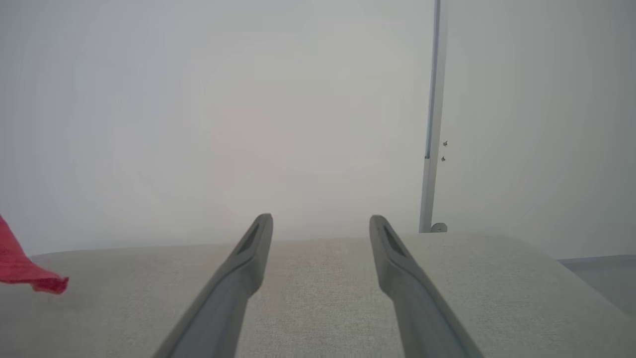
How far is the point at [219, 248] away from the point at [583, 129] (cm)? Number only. 91.0
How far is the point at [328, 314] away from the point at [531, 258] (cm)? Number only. 32.5
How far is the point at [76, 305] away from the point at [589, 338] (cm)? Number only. 62.8
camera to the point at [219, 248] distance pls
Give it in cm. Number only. 45.2
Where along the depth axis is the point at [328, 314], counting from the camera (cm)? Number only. 28.4
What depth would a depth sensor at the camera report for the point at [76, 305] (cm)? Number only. 33.2
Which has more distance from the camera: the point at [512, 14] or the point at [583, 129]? point at [583, 129]
